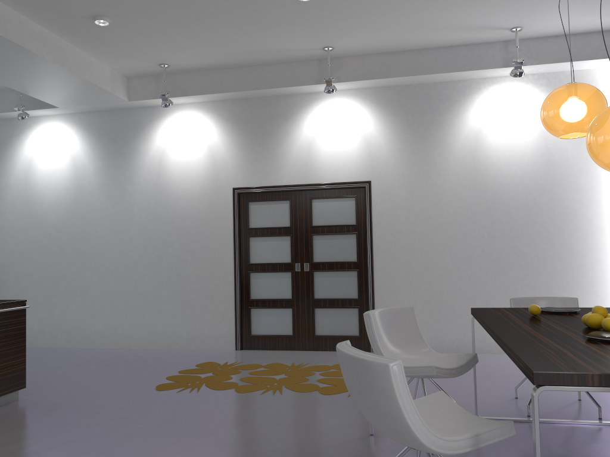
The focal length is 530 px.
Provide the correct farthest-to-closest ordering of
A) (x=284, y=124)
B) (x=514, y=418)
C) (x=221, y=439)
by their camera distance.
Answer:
(x=284, y=124)
(x=514, y=418)
(x=221, y=439)

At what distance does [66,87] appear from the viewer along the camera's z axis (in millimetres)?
6168

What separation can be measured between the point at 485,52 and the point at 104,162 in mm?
5002

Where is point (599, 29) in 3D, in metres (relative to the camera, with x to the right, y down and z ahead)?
(3.12, -2.11, 5.60)

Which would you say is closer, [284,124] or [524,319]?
[524,319]

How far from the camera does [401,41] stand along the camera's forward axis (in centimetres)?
581

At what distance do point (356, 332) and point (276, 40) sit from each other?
350 cm

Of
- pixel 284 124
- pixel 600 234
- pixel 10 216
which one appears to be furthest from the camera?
pixel 10 216

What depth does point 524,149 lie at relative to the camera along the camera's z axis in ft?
19.9

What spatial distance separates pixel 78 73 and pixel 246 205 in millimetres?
2424

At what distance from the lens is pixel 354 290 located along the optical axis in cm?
642

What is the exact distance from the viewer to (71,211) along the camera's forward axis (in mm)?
7219

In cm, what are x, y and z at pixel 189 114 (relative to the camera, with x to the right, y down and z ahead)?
(-151, -149, 692)

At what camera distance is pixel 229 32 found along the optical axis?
17.9 feet

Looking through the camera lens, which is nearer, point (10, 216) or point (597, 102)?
point (597, 102)

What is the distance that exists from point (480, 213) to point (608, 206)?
4.45ft

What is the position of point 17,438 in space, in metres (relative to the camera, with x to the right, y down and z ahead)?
(-1.93, 1.42, 3.55)

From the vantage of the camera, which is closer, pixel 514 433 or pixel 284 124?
pixel 514 433

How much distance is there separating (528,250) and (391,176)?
1770mm

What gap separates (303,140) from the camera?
659 centimetres

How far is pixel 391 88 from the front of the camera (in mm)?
6396

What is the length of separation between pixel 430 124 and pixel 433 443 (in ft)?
16.0

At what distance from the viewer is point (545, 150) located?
600 cm
